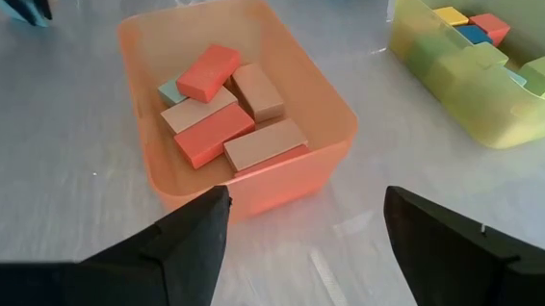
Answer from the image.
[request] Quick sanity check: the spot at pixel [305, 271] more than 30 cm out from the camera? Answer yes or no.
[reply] No.
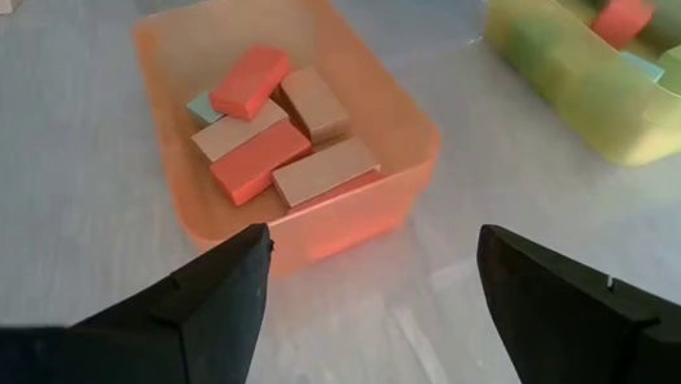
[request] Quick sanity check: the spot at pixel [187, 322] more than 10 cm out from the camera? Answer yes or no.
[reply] No.
